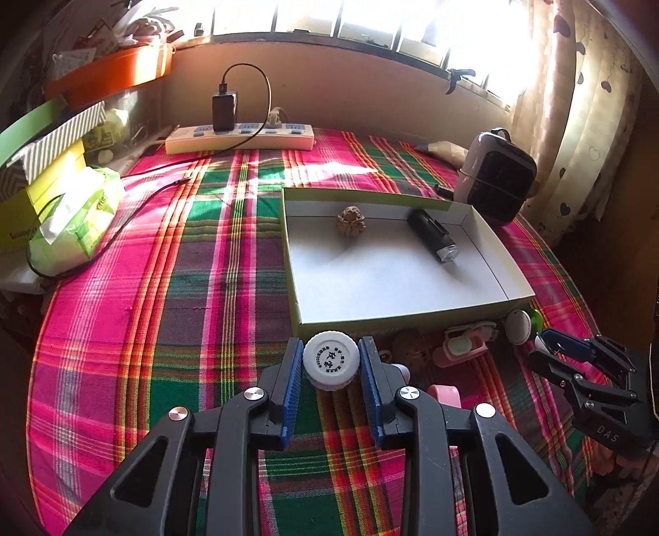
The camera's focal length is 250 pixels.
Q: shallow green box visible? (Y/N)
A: Y.
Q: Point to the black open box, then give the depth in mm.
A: Not in this picture.
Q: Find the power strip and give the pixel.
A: (239,138)
